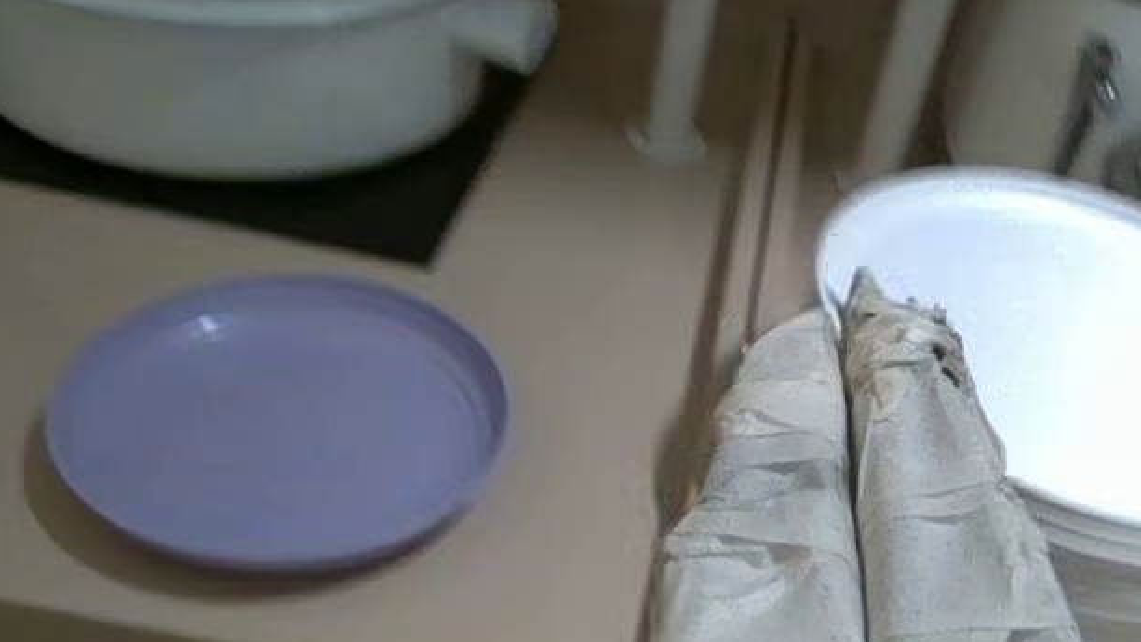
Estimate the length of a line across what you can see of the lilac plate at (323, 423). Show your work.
Physical size ≈ 19.2 cm
Endpoints: (45, 423), (507, 423)
Size in the image = 507 − 45 = 462 px
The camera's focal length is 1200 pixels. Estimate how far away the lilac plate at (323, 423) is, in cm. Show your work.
Distance from the camera = focal length × physical size / size in the image = 1200 × 19.2 / 462 = 49.9 cm
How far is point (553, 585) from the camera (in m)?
0.51
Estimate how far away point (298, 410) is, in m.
0.56
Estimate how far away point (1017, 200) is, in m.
0.59
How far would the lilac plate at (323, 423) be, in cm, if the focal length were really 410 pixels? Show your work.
Distance from the camera = focal length × physical size / size in the image = 410 × 19.2 / 462 = 17.0 cm
